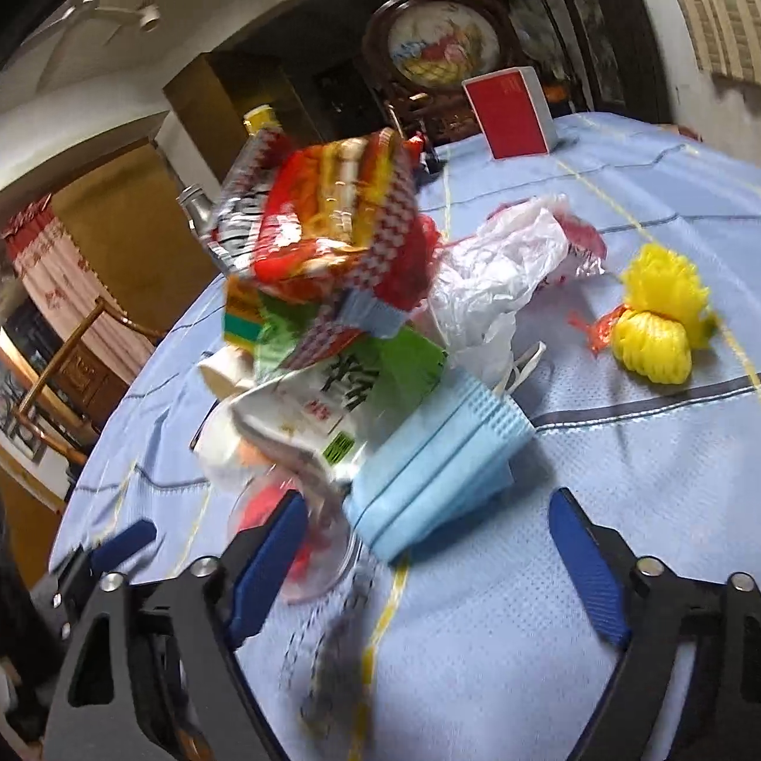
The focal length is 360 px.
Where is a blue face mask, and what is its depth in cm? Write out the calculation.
Position in the image: (445, 460)
Edges: (394, 433), (477, 507)
Apparent span = sqrt((477 - 394)^2 + (507 - 433)^2) = 111 px
True span ≈ 3.8 cm
Distance from the camera = focal length * true span / apparent span = 360 * 3.8 / 111 = 12.3 cm
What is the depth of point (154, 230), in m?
1.592
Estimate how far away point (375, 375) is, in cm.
13.1
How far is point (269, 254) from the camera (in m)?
0.109
